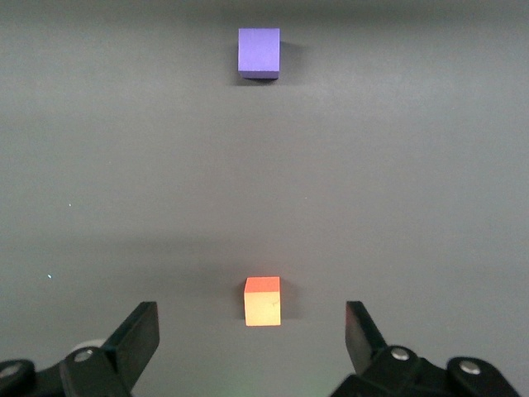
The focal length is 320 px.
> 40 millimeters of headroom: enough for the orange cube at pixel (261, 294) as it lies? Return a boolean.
False
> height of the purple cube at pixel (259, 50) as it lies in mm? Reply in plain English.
It stands 55 millimeters high.
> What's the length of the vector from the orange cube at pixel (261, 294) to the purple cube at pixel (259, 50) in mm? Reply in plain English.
Best guess: 392 millimeters.
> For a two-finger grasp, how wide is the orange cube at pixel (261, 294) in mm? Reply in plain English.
Close to 61 millimeters.
